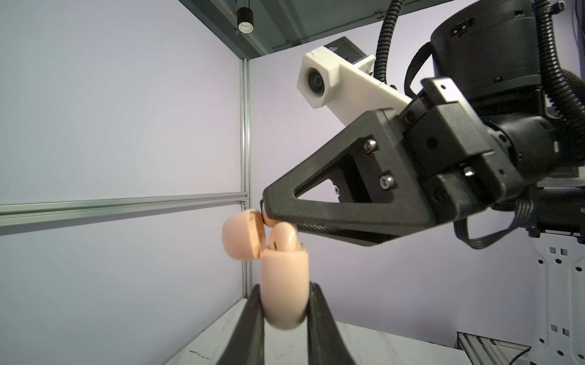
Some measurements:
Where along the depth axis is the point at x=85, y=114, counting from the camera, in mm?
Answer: It's roughly 403 mm from the lens.
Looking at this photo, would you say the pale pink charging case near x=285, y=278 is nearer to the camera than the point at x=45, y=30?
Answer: Yes
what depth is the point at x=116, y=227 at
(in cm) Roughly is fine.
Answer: 45 cm, roughly.
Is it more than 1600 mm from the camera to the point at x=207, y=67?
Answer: No
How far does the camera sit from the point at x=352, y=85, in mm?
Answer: The point at x=352, y=85 sits about 150 mm away.
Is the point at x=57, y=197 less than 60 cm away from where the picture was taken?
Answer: Yes
